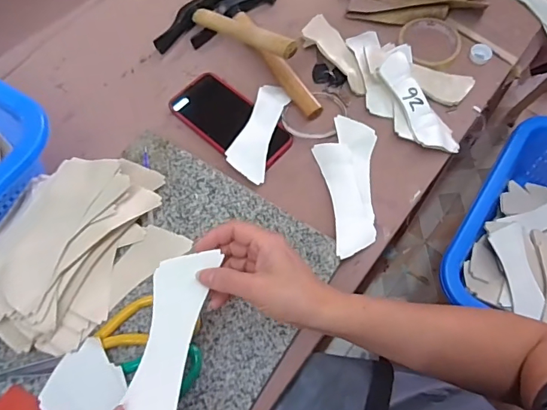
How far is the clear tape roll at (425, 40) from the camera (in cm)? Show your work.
Opposite edges: (397, 43), (461, 42)
Real size across the line of sight ≈ 9.4 cm
Size in pixels = √((461 − 397)² + (43 − 42)²) = 64 px
Focal length ≈ 440 px
Distance = focal length × real size / size in pixels = 440 × 9.4 / 64 = 64.6 cm
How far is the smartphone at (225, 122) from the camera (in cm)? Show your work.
Opposite edges: (184, 88), (277, 159)
Real size across the line of sight ≈ 15.7 cm
Size in pixels = √((277 − 184)² + (159 − 88)²) = 117 px
Distance = focal length × real size / size in pixels = 440 × 15.7 / 117 = 59.0 cm
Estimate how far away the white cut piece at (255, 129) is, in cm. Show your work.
Opposite edges: (274, 85), (243, 176)
Real size across the line of sight ≈ 12.4 cm
Size in pixels = √((274 − 243)² + (176 − 85)²) = 96 px
Distance = focal length × real size / size in pixels = 440 × 12.4 / 96 = 56.8 cm
